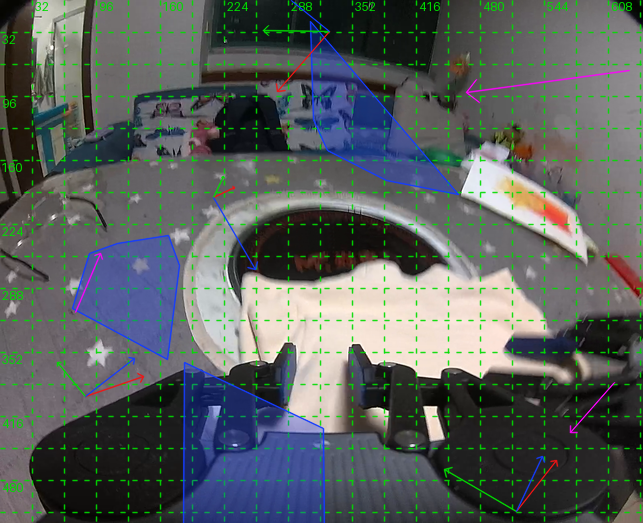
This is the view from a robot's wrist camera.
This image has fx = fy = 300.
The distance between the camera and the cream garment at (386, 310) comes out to 9 inches.
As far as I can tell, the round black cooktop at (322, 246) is 13 inches from the camera.
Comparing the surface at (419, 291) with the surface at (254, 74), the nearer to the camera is the surface at (419, 291).
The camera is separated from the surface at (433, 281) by 11 inches.
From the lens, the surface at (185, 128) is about 54 inches away.
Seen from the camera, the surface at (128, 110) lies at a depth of 56 inches.
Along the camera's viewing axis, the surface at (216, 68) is 71 inches out.
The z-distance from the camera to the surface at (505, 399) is 3 inches.
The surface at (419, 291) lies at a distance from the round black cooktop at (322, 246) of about 5 inches.
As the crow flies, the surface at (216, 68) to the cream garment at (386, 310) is 96 inches.
